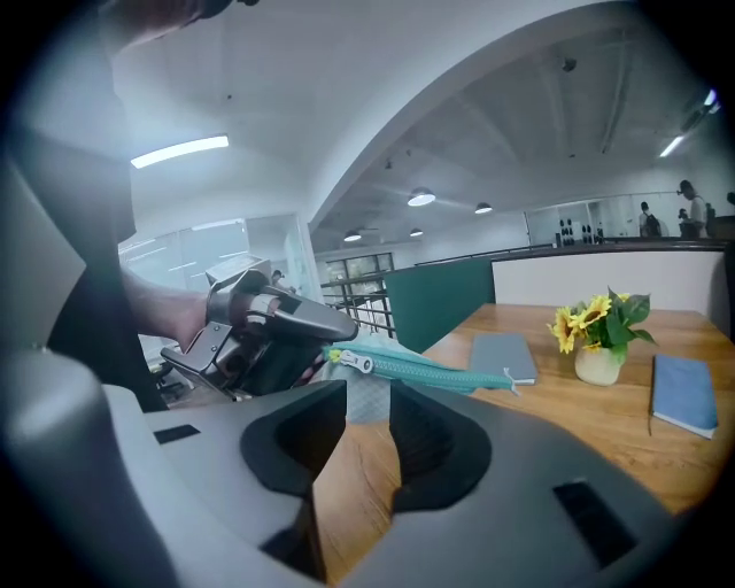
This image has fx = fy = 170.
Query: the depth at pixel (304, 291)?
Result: around 11.1 ft
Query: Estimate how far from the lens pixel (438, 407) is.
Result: around 0.2 ft
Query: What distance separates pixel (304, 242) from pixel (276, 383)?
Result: around 10.3 ft
